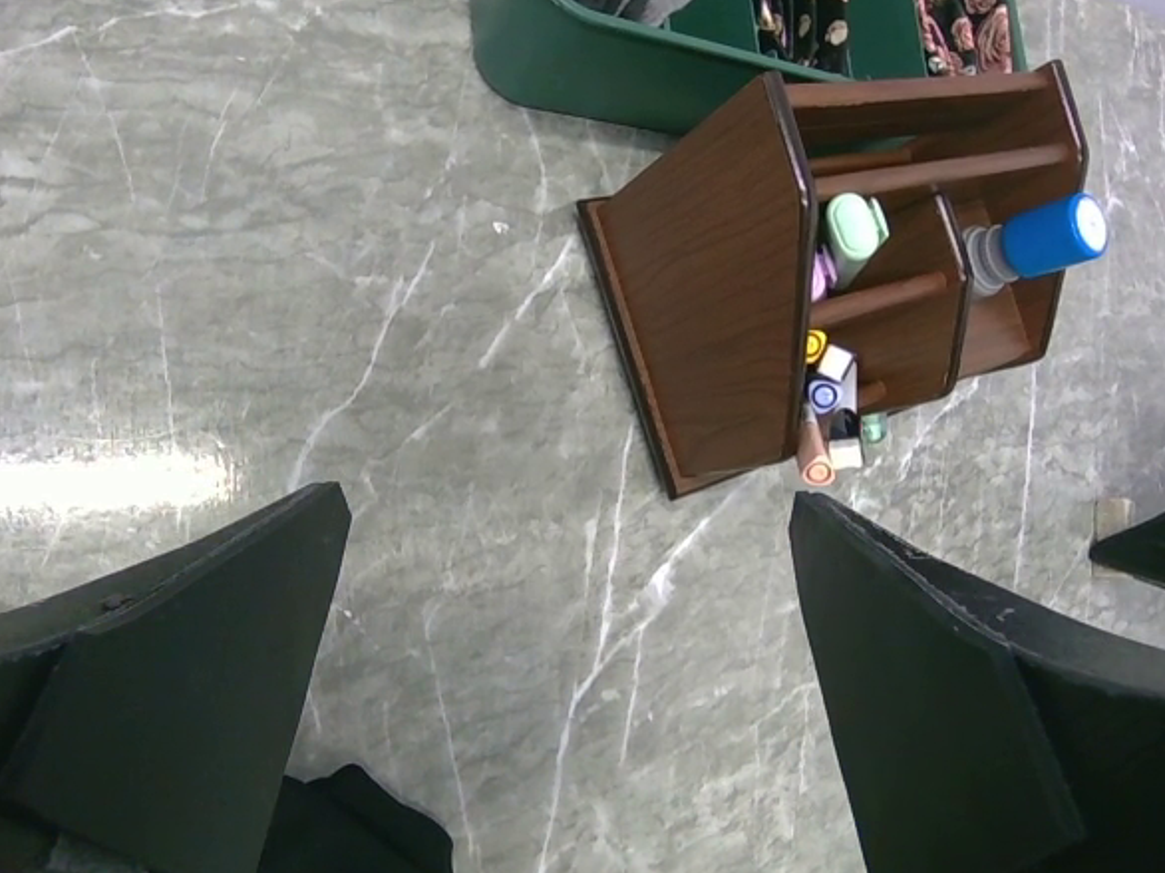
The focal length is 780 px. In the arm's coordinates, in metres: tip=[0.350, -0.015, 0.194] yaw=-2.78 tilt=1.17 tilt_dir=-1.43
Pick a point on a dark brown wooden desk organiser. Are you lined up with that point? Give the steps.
Dark brown wooden desk organiser: at (700, 249)
Going straight down, the gripper lands at: (370, 551)
Error right in the picture ≈ 0.102 m
Error up in the picture ≈ 0.117 m
Picture right, in the arm's axes = (cos(yaw), sin(yaw)) = (cos(-2.78), sin(-2.78)) = (-0.935, -0.354)
Picture up, in the arm's axes = (-sin(yaw), cos(yaw)) = (0.354, -0.935)
Move = error right × picture right + error up × picture up = 0.102 × (-0.935, -0.354) + 0.117 × (0.354, -0.935) = (-0.054, -0.146) m
New position = tip + move = (0.350, -0.015) + (-0.054, -0.146) = (0.296, -0.161) m
Length of the move = √((-0.054)² + (-0.146)²) = 0.156 m
Lined up (within 0.02 m)? 0.156 ≥ 0.02, so no
